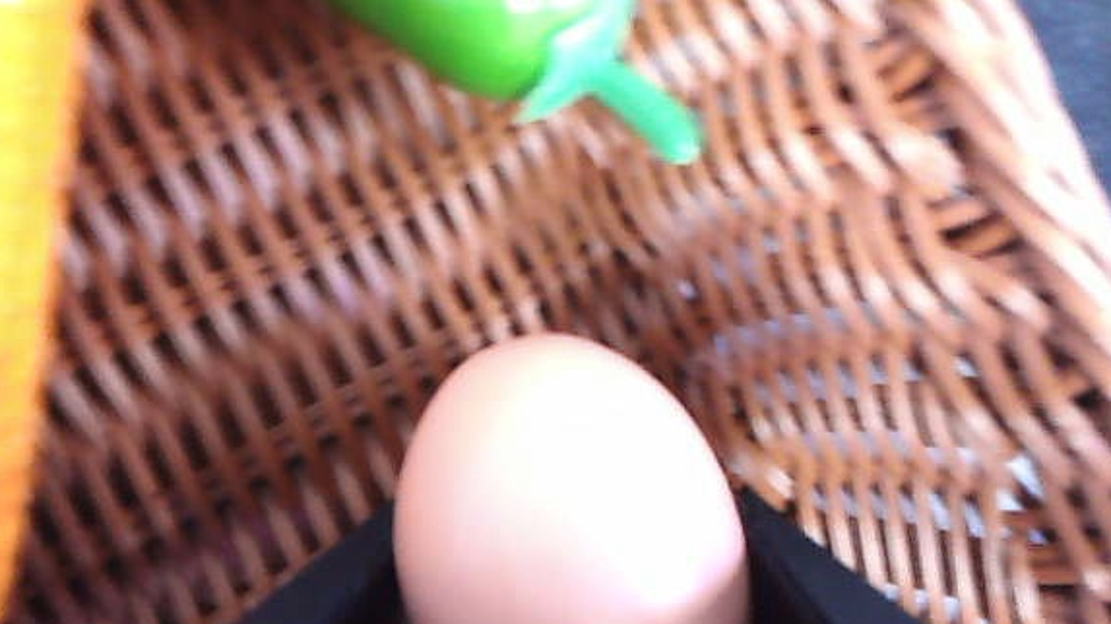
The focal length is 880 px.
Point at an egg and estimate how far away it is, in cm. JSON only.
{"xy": [572, 559], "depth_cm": 8.9}
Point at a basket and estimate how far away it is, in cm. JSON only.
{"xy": [887, 293], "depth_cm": 11.9}
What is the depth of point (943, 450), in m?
0.124
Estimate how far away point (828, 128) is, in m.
0.113
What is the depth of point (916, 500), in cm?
13.1
